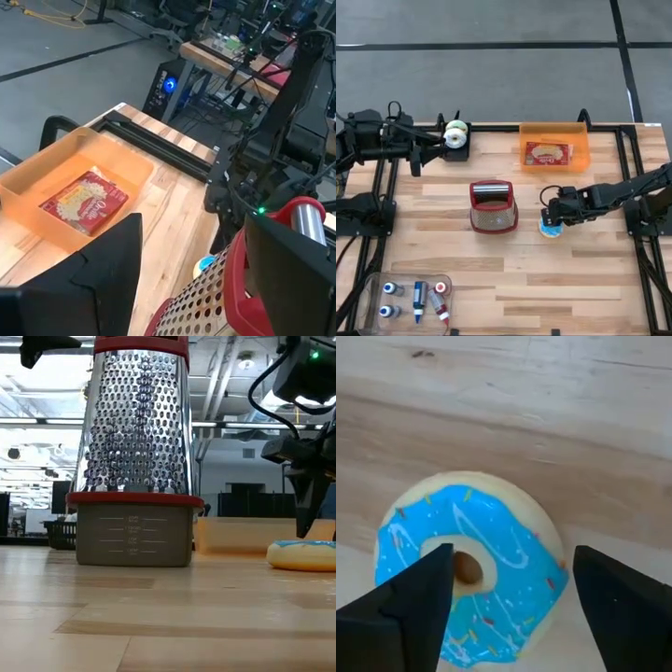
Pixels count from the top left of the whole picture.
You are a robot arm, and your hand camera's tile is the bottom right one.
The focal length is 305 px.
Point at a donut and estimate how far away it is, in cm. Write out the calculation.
Pixel: (467, 568)
Endpoints: (408, 489), (540, 637)
Span in pixels = √((540 - 408)² + (637 - 489)²) = 198 px
Real span ≈ 7.8 cm
Depth = focal length · real span / span in pixels = 305 · 7.8 / 198 = 12.0 cm
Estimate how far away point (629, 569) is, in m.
0.084
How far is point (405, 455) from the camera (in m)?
0.150
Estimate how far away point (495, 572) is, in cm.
11.4
